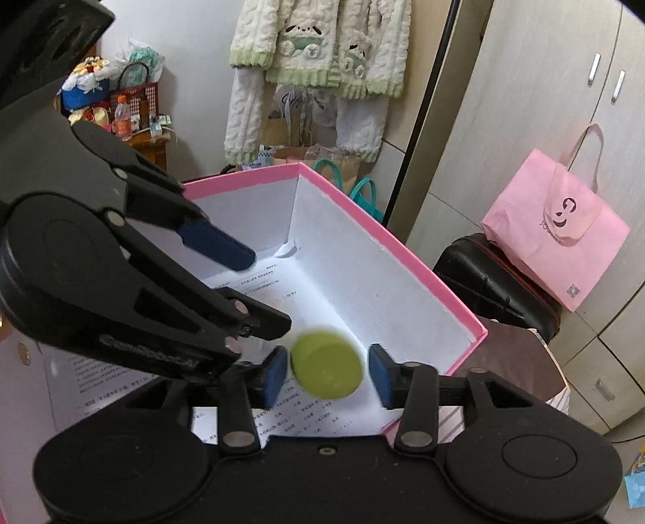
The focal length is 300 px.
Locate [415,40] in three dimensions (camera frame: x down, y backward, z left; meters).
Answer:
(-0.828, -0.730, -0.301)

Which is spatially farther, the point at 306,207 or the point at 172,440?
the point at 306,207

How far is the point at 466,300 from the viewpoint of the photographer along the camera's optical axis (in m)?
0.677

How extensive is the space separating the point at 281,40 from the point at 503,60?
0.606m

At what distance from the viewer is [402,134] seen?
993 mm

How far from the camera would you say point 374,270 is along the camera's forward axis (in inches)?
8.75

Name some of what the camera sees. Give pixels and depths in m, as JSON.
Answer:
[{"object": "knitted cardigan", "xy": [323, 48], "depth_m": 0.662}, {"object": "box", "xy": [403, 250], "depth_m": 0.194}]

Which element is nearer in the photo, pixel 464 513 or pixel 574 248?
pixel 464 513

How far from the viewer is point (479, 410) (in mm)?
64

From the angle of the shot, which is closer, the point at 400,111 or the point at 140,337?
the point at 140,337

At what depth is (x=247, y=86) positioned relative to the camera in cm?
73.3

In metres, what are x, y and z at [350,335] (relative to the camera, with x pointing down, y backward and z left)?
(0.045, -0.267, -0.022)

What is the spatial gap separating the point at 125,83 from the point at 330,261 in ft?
4.077

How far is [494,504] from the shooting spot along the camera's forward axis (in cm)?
3.5

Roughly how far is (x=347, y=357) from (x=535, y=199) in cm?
67.9

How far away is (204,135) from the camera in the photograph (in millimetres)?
1278

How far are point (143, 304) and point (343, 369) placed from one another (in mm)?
89

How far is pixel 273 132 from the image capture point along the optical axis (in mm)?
1264
